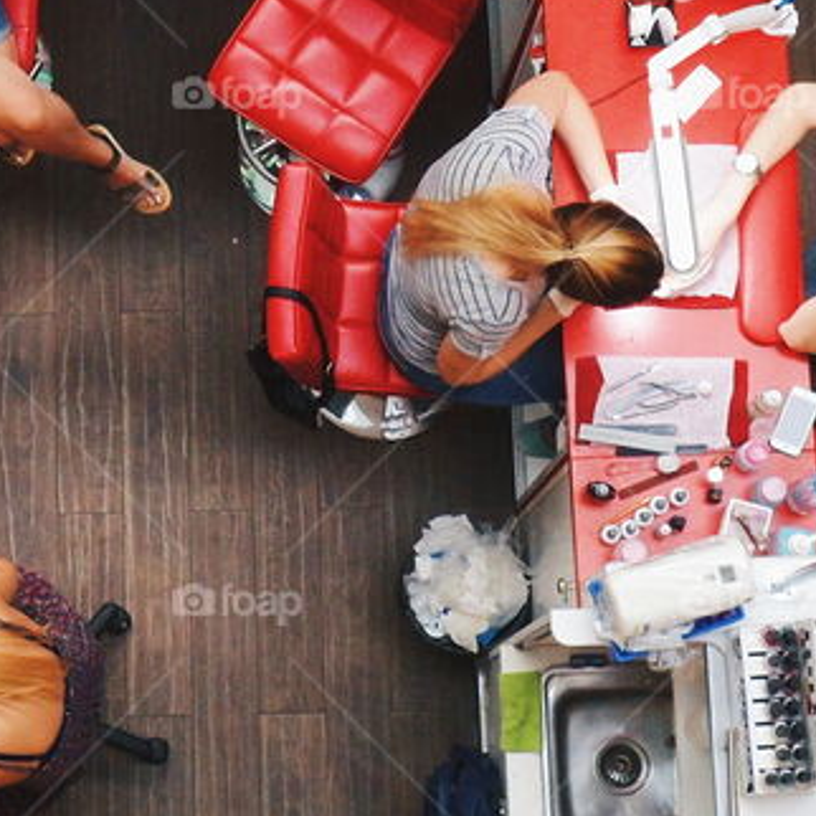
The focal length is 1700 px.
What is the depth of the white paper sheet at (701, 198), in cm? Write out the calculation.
Edge pixels: (693, 143), (692, 298)
Physical span ≈ 32.3 cm
Apparent span = √((693 - 692)² + (298 - 143)²) = 155 px
Depth = focal length · physical span / apparent span = 1700 · 32.3 / 155 = 354.3 cm
